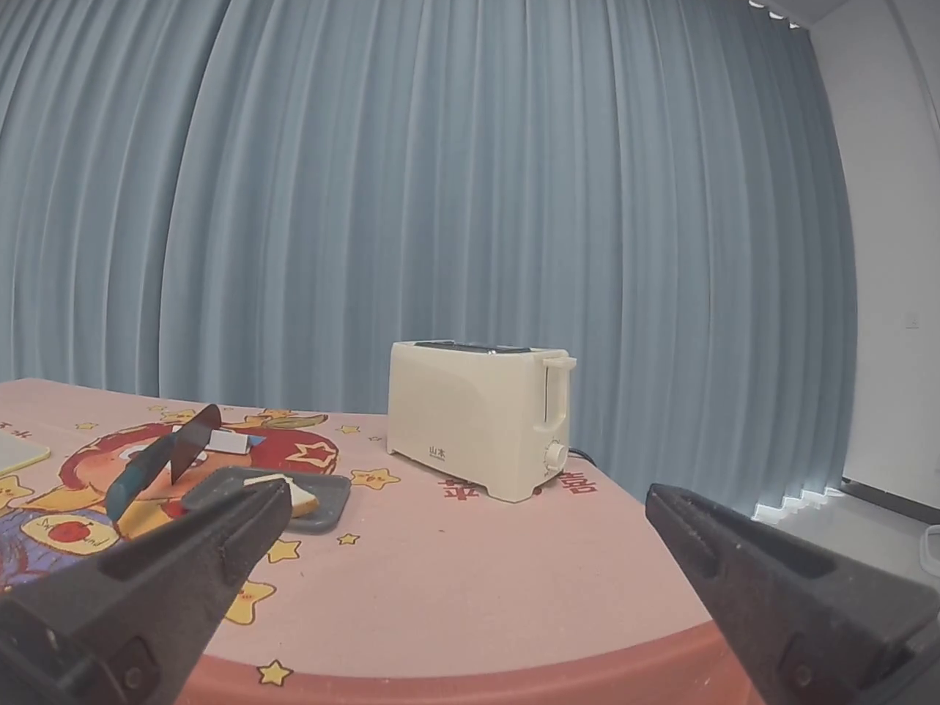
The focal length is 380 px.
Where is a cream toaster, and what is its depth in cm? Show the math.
Location: (479, 412)
Edge pixels: (473, 483), (484, 346)
Apparent size = √((484 - 473)² + (483 - 346)²) = 137 px
Real size ≈ 15.7 cm
Distance from the camera = focal length · real size / apparent size = 380 · 15.7 / 137 = 43.5 cm
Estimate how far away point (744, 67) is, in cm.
151.7
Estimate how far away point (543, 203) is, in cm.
129.5
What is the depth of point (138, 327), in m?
1.030
